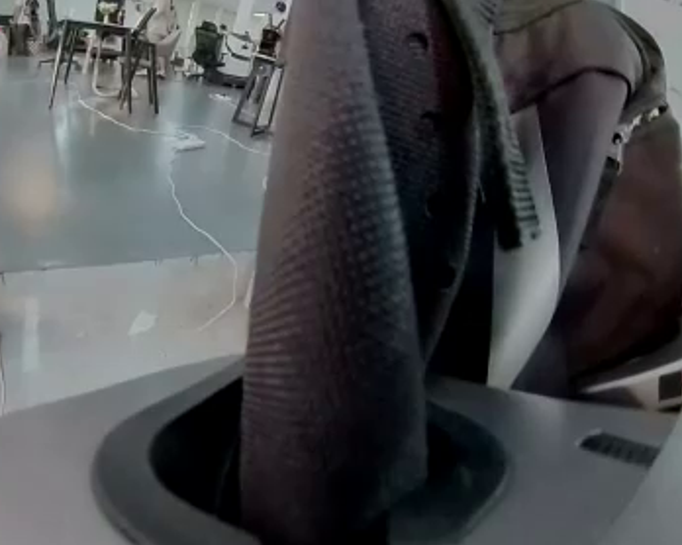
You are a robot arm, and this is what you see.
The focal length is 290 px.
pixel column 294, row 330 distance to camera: 64 mm.
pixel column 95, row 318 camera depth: 800 mm.
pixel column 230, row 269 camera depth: 1106 mm.
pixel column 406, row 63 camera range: 71 mm.
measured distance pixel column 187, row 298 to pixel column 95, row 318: 333 mm.
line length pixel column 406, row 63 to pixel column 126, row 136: 2241 mm.
